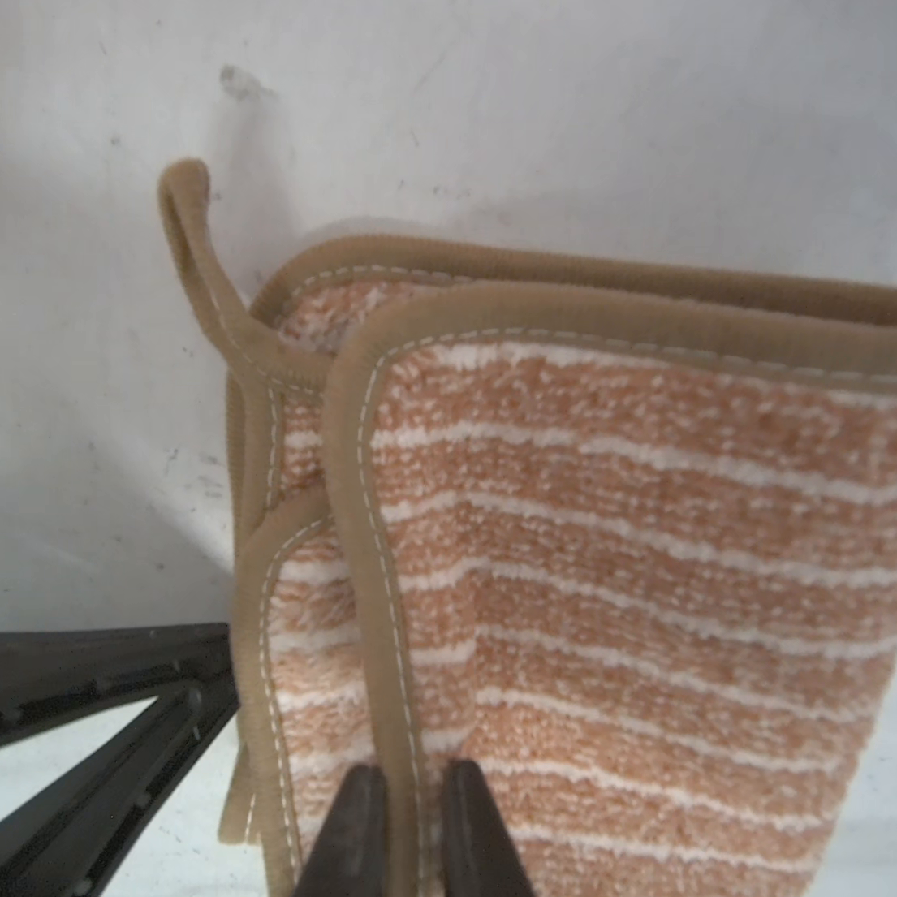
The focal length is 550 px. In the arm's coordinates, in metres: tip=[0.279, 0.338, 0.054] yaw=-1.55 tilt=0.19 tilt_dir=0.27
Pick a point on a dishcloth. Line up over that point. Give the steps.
Dishcloth: at (627, 584)
Going straight down, the gripper lands at: (423, 791)
Error right in the image ≈ 0.034 m
Error up in the image ≈ 0.033 m
Image right, in the arm's axes = (cos(yaw), sin(yaw)) = (cos(-1.55), sin(-1.55)) = (0.021, -1.000)
Image up, in the arm's axes = (-sin(yaw), cos(yaw)) = (1.000, 0.021)
Move = error right × image right + error up × image up = 0.034 × (0.021, -1.000) + 0.033 × (1.000, 0.021) = (0.034, -0.033) m
New position = tip + move = (0.279, 0.338) + (0.034, -0.033) = (0.313, 0.305) m
Distance to move = √(0.034² + (-0.033)²) = 0.047 m
Lined up before the move (within 0.02 m)? 0.047 ≥ 0.02, so no
